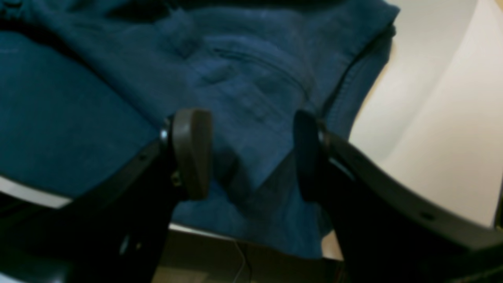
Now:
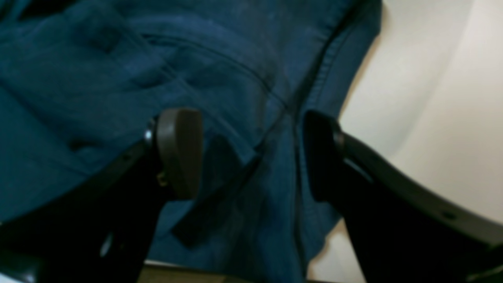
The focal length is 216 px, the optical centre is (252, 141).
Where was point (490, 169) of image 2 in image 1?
[464, 176]
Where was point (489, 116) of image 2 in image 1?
[466, 133]
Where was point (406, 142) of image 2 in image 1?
[401, 149]
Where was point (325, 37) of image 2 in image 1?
[349, 61]
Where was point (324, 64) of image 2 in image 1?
[345, 82]
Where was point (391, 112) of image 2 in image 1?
[391, 124]
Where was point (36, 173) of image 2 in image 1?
[115, 150]
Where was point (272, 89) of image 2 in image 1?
[310, 98]
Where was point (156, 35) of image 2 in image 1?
[225, 49]
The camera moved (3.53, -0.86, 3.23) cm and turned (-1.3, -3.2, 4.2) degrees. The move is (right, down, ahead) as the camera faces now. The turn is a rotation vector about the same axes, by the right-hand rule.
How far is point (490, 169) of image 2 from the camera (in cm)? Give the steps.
Match in image 1: (464, 176)
Lens distortion: too large to triangulate
Estimated depth ≈ 17.9 cm
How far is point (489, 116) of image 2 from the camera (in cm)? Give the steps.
Match in image 1: (466, 133)
Lens distortion: too large to triangulate
Estimated depth ≈ 17.7 cm
